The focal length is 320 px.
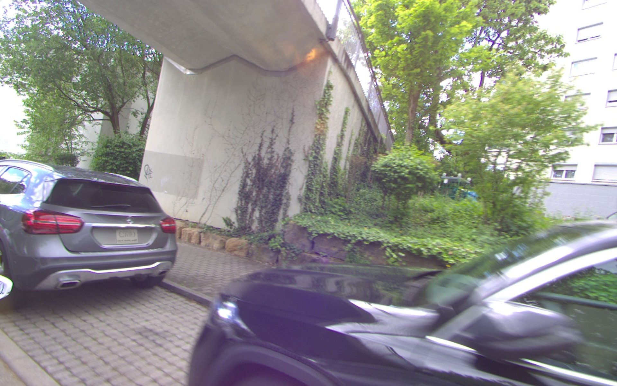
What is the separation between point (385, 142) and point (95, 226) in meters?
13.1

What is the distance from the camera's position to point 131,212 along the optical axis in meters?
3.60

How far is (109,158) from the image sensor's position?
1101 centimetres

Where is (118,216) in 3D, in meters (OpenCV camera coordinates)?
(-2.08, 0.16, 3.43)

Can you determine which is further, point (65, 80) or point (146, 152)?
point (65, 80)

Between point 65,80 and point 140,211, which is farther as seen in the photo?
point 65,80

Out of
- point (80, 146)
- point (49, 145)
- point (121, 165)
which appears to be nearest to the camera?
point (121, 165)

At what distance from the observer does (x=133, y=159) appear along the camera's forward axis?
1126 cm

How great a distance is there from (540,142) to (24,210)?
7.22m

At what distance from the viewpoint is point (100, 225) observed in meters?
3.27

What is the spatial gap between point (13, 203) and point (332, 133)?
6838 millimetres

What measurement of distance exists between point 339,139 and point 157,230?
636 centimetres

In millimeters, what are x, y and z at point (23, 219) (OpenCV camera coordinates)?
(-2725, 166, 3014)

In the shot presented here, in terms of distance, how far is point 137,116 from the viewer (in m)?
14.7

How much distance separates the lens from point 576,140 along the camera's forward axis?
5595 mm

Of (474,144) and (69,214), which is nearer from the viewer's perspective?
(69,214)

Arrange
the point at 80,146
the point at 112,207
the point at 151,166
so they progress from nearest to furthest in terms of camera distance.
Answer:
1. the point at 112,207
2. the point at 151,166
3. the point at 80,146

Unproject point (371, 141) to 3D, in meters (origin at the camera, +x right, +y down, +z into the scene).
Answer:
(2.42, -2.25, 12.36)

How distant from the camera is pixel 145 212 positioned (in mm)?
3820

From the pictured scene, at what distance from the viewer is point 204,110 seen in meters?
9.15

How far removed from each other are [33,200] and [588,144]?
8.04 meters

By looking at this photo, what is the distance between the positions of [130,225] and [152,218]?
11.7 inches

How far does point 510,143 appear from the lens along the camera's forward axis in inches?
249
